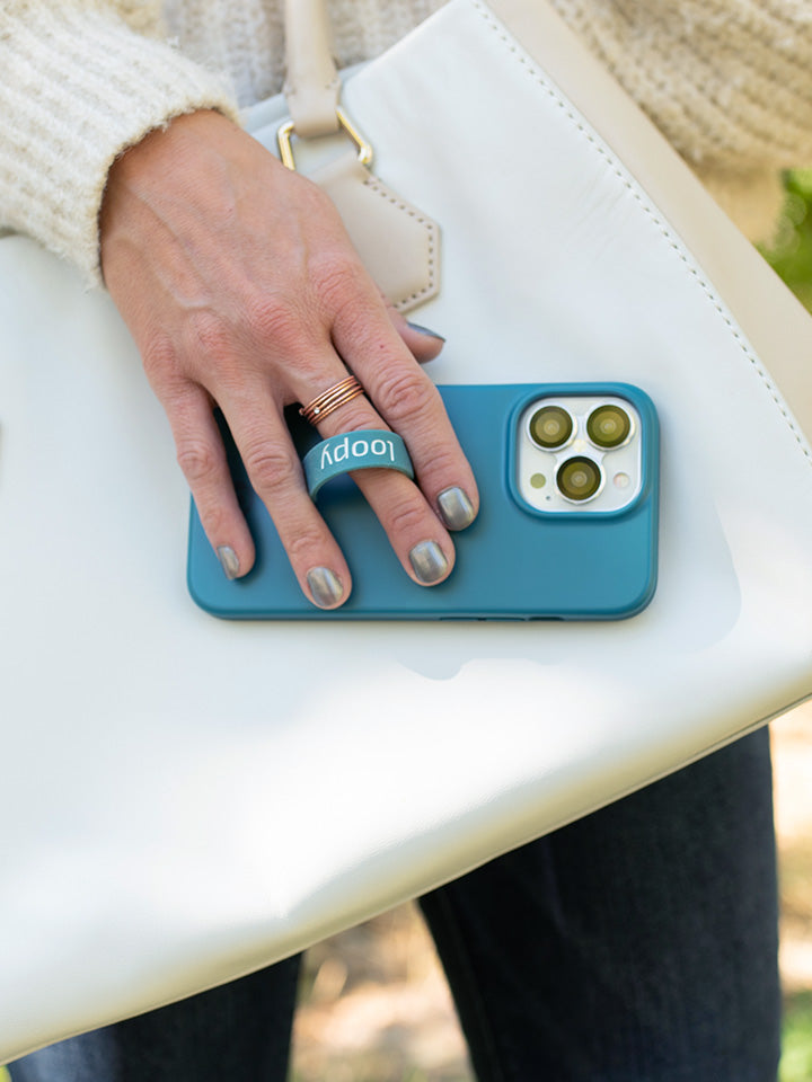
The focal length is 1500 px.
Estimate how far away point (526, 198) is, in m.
0.497
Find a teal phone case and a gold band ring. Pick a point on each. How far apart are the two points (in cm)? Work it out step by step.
Teal phone case: pixel (486, 549), depth ≈ 47.7 cm
Gold band ring: pixel (332, 399), depth ≈ 47.2 cm
Gap across the image ≈ 6.8 cm
Depth gap = 47.7 − 47.2 = 0.5 cm
Distance = √(gap across the image² + depth gap²) = √(6.8² + 0.5²) = 6.8 cm
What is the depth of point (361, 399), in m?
0.471
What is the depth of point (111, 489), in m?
0.512
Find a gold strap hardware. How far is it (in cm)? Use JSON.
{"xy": [343, 124], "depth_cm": 52.1}
